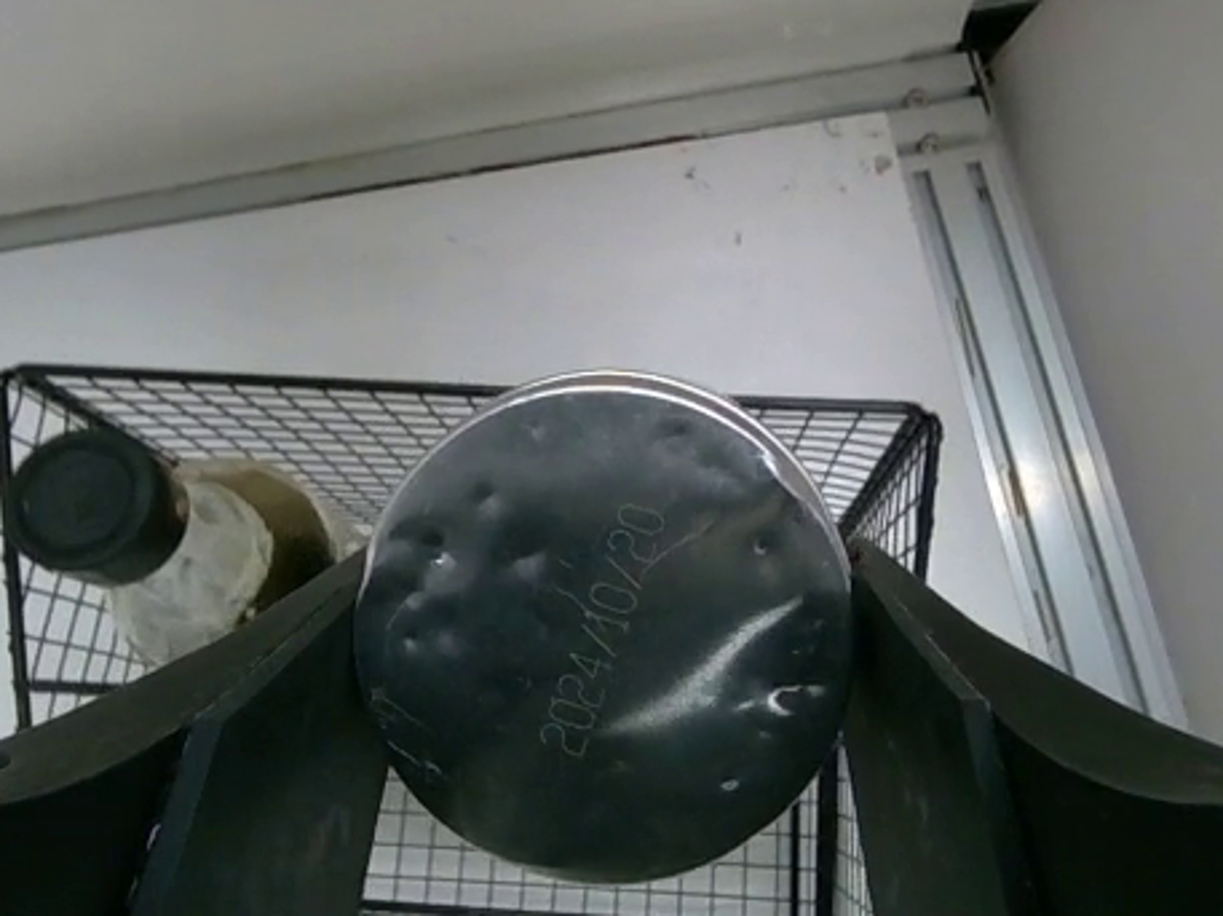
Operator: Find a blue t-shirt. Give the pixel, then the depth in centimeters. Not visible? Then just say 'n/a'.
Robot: n/a
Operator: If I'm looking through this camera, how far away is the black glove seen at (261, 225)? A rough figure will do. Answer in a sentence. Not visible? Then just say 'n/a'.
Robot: n/a
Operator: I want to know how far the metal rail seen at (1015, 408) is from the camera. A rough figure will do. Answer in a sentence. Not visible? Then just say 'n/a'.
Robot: Relative to the camera, the metal rail seen at (1015, 408) sits at a depth of 54 centimeters.
